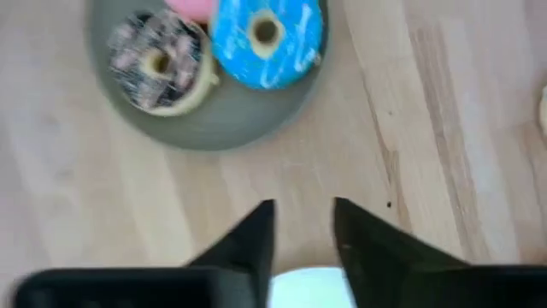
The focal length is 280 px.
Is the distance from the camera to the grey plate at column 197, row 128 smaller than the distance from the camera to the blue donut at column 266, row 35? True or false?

False

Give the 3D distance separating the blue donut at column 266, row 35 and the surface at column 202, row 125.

Between the blue donut at column 266, row 35 and the surface at column 202, row 125, the distance is 0.088m.

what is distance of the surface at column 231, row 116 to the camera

The camera is separated from the surface at column 231, row 116 by 0.224m.

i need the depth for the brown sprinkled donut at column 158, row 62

The distance from the camera to the brown sprinkled donut at column 158, row 62 is 0.200m.

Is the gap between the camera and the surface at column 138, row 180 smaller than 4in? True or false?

False

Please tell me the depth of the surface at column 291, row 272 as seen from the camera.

The camera is separated from the surface at column 291, row 272 by 0.228m.

